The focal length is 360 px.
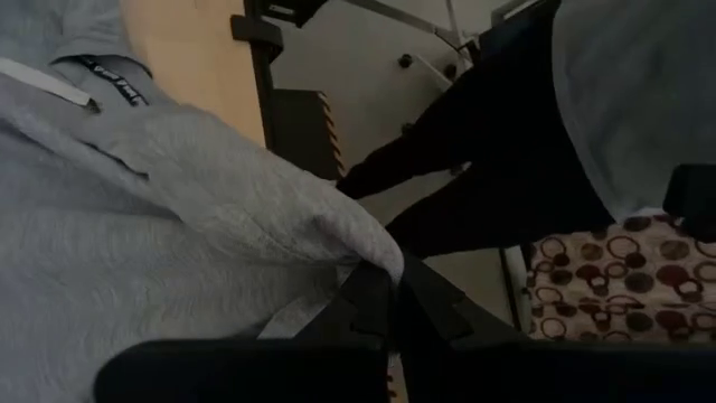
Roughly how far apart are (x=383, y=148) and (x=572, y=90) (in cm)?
59.7

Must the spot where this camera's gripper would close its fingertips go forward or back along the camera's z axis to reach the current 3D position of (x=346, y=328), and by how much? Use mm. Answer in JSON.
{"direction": "back", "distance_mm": 48}

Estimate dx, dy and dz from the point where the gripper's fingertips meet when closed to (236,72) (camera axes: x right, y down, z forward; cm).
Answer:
(-14.1, -15.9, 27.1)

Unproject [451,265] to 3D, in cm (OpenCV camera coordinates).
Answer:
(45.1, 30.3, 180.0)

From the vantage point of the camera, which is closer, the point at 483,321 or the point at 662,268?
the point at 483,321

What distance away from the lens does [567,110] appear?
1.932ft

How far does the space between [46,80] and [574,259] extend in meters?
2.051

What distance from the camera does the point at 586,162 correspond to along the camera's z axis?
1.926 ft

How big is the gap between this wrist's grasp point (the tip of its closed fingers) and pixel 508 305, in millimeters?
2198

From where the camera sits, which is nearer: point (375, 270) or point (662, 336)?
point (375, 270)

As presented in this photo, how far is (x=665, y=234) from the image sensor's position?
1521mm

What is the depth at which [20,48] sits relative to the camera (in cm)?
26.9

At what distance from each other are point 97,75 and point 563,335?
227.6 cm

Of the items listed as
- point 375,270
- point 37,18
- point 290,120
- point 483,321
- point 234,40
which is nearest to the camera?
point 483,321

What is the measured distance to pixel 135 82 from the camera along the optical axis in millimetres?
295

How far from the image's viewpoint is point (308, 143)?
1338 mm

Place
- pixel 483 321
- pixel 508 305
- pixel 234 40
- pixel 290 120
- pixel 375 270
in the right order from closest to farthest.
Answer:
pixel 483 321, pixel 375 270, pixel 234 40, pixel 290 120, pixel 508 305

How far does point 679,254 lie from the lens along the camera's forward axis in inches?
59.22

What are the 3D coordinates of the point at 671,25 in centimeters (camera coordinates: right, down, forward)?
(40.5, -23.3, 46.7)

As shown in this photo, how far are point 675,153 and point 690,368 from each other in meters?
0.628

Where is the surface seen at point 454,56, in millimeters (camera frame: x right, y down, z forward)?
(553, -871, 2120)

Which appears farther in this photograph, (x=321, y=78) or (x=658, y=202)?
(x=321, y=78)

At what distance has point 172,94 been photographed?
335mm

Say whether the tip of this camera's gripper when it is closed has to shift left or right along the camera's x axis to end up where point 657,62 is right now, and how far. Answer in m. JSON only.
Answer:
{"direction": "right", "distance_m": 0.392}

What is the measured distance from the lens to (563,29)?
1.949 ft

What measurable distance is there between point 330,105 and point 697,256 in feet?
5.321

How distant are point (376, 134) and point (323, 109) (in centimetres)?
28.8
